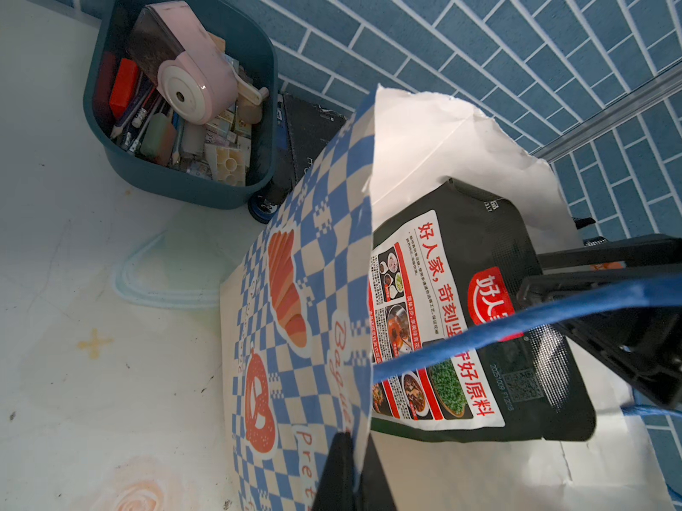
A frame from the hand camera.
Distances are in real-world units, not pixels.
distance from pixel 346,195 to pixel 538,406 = 16.9 cm
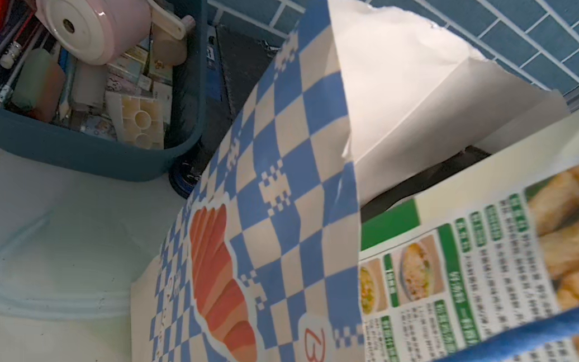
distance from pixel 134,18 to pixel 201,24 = 6.1 cm
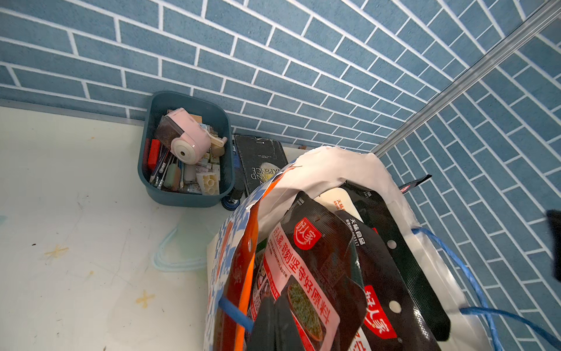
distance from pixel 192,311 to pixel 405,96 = 77.4 cm
